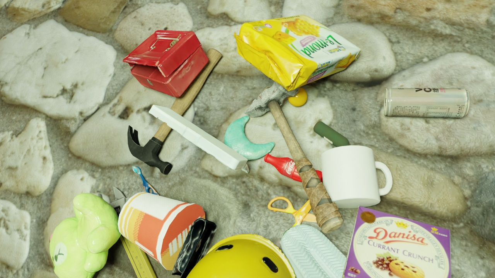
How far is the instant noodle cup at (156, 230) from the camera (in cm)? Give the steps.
Edges: (125, 202), (185, 239)
Physical size parallel to the image plane ≈ 13.5 cm
Size in pixels = √((185 − 125)² + (239 − 202)²) = 70 px
Focal length ≈ 350 px
Depth = focal length × physical size ÷ size in pixels = 350 × 13.5 ÷ 70 = 67.5 cm
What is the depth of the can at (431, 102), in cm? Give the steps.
Edges: (384, 101), (469, 103)
Physical size parallel to the image plane ≈ 15.5 cm
Size in pixels = √((469 − 384)² + (103 − 101)²) = 85 px
Depth = focal length × physical size ÷ size in pixels = 350 × 15.5 ÷ 85 = 63.8 cm
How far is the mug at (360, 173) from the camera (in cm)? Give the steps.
Edges: (322, 177), (392, 177)
Physical size parallel to the image plane ≈ 12.3 cm
Size in pixels = 392 − 322 = 70 px
Depth = focal length × physical size ÷ size in pixels = 350 × 12.3 ÷ 70 = 61.5 cm
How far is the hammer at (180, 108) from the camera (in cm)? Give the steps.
Edges: (215, 49), (160, 171)
Physical size parallel to the image plane ≈ 30.5 cm
Size in pixels = √((215 − 160)² + (171 − 49)²) = 134 px
Depth = focal length × physical size ÷ size in pixels = 350 × 30.5 ÷ 134 = 79.7 cm
